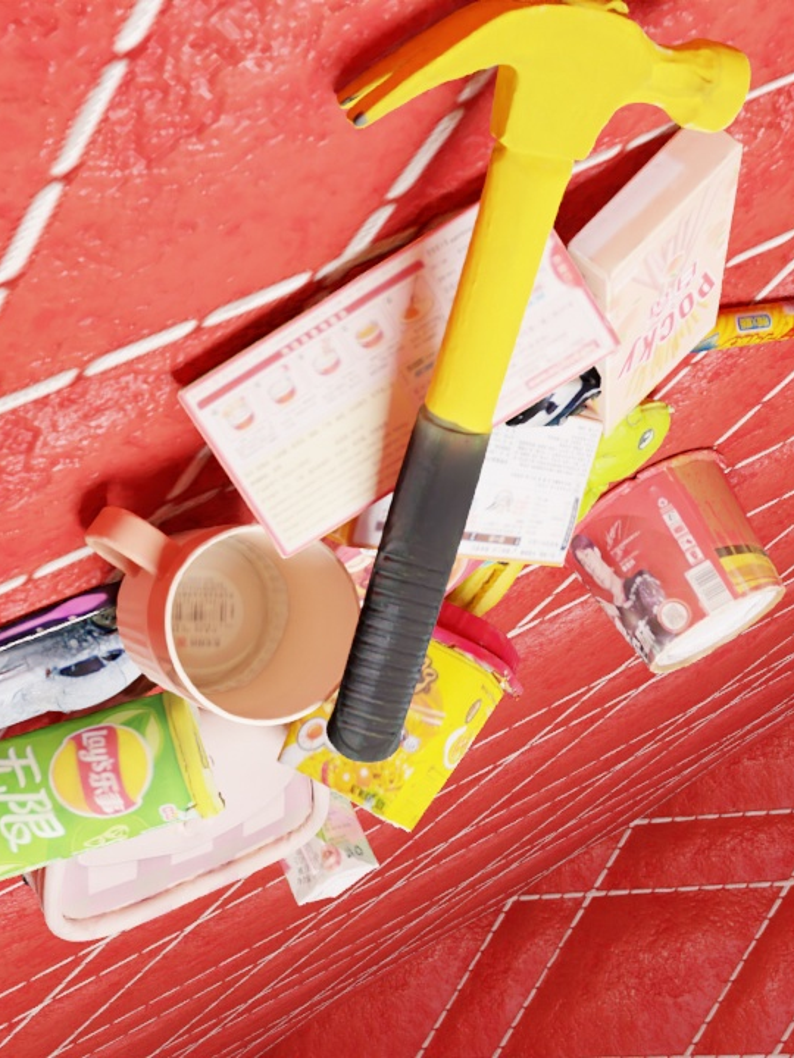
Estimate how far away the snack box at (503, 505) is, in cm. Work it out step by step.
Edges: (359, 514), (574, 530)
True size ≈ 9.7 cm
Size in pixels = sqrt((574 - 359)^2 + (530 - 514)^2) = 216 px
Focal length ≈ 1350 px
Distance = focal length * true size / size in pixels = 1350 * 9.7 / 216 = 60.6 cm
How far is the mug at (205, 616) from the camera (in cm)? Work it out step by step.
Edges: (116, 613), (359, 613)
True size ≈ 10.6 cm
Size in pixels = 359 - 116 = 243 px
Distance = focal length * true size / size in pixels = 1350 * 10.6 / 243 = 58.9 cm
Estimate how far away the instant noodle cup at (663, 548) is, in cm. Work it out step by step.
Edges: (622, 483), (720, 647)
True size ≈ 13.3 cm
Size in pixels = sqrt((720 - 622)^2 + (647 - 483)^2) = 191 px
Distance = focal length * true size / size in pixels = 1350 * 13.3 / 191 = 94.0 cm
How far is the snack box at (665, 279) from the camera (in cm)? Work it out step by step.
Edges: (724, 132), (607, 429)
True size ≈ 14.5 cm
Size in pixels = sqrt((724 - 607)^2 + (429 - 132)^2) = 319 px
Distance = focal length * true size / size in pixels = 1350 * 14.5 / 319 = 61.4 cm
